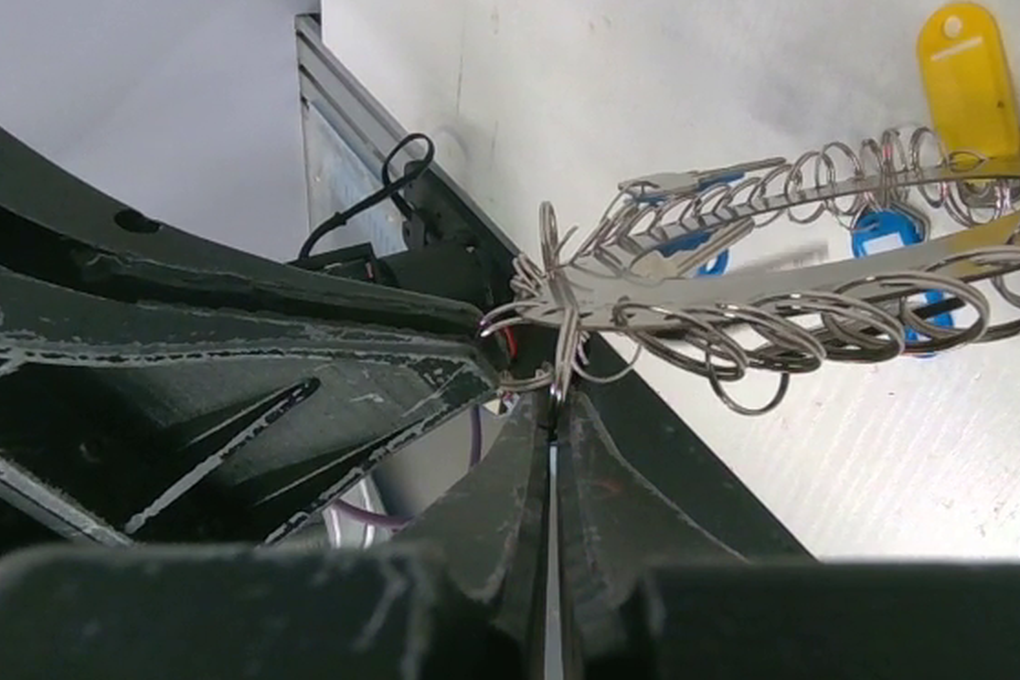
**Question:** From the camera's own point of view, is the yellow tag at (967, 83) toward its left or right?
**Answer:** right

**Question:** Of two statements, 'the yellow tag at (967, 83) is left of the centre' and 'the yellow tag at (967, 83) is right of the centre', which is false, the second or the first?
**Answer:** the first

